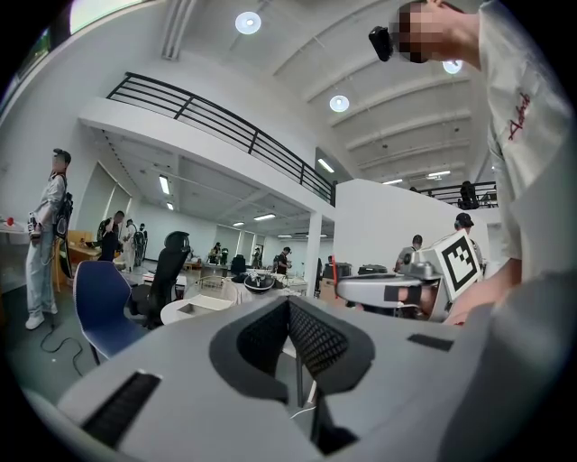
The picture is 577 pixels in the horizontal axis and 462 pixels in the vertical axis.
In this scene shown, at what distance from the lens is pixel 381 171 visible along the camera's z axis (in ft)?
20.338

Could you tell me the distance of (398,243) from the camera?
9.521 ft

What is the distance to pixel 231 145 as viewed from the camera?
2.051m

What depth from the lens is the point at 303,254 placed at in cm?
629.0

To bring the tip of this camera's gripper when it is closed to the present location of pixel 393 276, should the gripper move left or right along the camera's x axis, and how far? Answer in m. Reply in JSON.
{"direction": "right", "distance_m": 0.143}

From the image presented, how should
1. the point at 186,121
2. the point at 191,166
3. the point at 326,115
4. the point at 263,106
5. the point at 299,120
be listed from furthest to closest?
the point at 326,115 → the point at 299,120 → the point at 263,106 → the point at 191,166 → the point at 186,121

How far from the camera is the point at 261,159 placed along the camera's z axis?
8.894ft

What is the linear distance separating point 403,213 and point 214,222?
7.302 metres

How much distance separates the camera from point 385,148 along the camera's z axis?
4689 mm

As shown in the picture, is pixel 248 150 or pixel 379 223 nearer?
pixel 248 150

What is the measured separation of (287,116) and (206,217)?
5.202 meters

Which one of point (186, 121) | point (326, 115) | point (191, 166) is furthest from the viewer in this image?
point (326, 115)

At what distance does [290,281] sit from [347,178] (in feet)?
17.809

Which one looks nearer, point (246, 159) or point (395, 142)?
point (246, 159)

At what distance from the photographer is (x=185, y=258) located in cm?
122.5

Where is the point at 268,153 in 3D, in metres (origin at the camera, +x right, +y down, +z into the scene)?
(-0.447, -1.751, 2.832)

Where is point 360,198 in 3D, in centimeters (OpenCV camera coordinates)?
(220.4, -100.4, 381.2)

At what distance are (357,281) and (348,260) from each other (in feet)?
12.619

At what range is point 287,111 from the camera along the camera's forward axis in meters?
3.310

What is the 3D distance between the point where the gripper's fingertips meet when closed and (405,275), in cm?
16.3

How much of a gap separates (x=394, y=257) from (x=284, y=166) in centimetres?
356.1

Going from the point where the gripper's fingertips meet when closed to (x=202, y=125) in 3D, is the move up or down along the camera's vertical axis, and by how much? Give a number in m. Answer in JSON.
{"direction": "up", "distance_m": 1.985}

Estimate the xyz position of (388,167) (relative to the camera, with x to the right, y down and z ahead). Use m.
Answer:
(5.178, -3.289, 5.735)

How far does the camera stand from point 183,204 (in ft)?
15.613

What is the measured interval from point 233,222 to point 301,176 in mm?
4032

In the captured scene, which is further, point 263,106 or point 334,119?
point 334,119

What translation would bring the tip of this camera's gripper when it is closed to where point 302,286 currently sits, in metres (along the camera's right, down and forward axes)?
(0.331, 1.246, 2.922)
